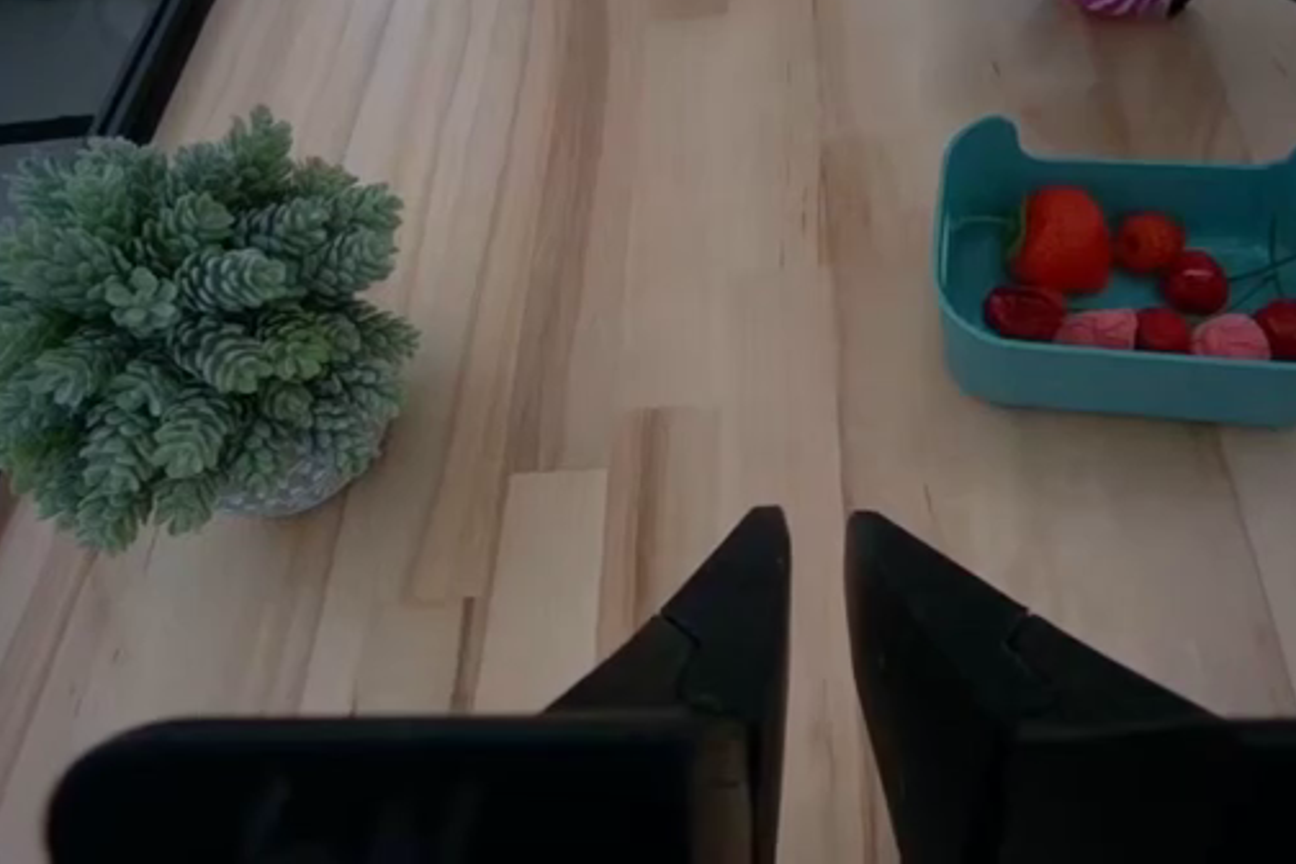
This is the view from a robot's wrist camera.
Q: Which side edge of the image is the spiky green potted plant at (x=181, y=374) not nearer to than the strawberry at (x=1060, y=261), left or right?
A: right
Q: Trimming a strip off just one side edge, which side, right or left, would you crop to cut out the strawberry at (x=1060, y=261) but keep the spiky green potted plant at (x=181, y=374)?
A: right
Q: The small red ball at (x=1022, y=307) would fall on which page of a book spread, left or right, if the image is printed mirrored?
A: left
